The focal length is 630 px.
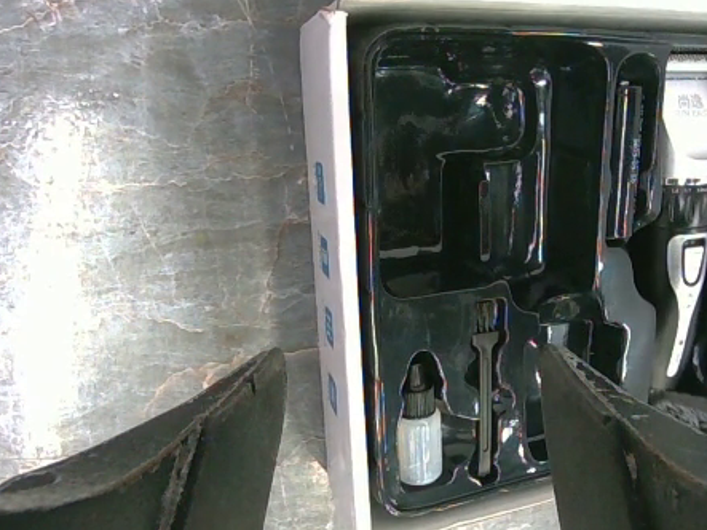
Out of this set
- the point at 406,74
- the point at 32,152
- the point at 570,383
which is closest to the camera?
the point at 570,383

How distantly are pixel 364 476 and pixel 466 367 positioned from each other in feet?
0.195

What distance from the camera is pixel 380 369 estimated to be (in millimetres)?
241

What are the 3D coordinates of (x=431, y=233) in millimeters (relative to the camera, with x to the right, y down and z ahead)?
(36, -14, 283)

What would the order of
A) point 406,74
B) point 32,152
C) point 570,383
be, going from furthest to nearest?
point 406,74
point 32,152
point 570,383

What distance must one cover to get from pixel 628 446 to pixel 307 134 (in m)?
0.197

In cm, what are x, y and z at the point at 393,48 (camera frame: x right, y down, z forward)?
(1.5, -7.9, 22.9)

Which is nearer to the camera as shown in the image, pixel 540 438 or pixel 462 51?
pixel 462 51

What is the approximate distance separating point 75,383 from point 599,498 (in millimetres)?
229

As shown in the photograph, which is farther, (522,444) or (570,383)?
(522,444)

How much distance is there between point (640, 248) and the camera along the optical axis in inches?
10.99

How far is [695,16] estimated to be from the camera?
24.2 centimetres

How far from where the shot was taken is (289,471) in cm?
30.1

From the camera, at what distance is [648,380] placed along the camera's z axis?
0.289 meters

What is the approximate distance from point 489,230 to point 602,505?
19.6 centimetres

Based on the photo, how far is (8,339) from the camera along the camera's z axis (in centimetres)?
25.6

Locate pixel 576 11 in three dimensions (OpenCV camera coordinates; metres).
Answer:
(0.084, -0.095, 0.230)

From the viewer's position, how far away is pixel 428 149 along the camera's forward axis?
0.275 m

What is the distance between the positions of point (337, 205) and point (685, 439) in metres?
0.149

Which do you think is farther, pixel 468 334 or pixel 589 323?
pixel 589 323

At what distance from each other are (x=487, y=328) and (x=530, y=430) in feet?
0.187

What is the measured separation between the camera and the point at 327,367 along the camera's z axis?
269 millimetres

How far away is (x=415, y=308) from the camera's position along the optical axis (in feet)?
0.792
